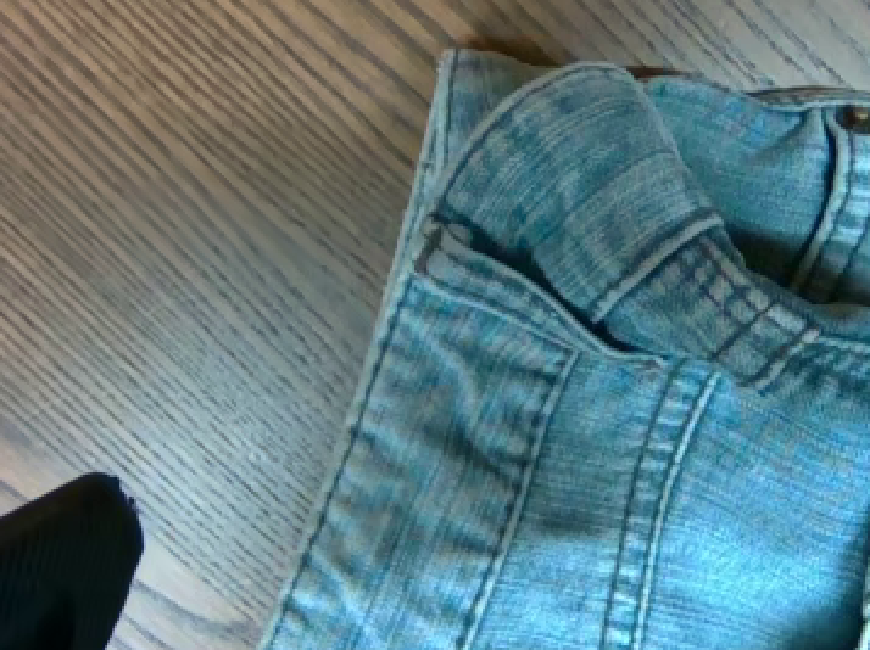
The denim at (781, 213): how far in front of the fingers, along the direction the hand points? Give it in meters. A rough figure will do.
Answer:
Approximately 0.09 meters.
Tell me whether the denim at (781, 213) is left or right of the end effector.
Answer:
Right, I think.
